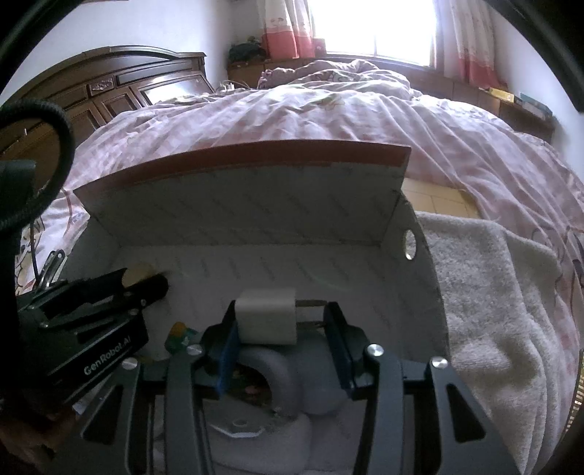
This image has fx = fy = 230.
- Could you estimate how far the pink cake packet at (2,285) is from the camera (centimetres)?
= Can't see any pink cake packet
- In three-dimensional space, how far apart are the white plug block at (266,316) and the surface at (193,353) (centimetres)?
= 3.9
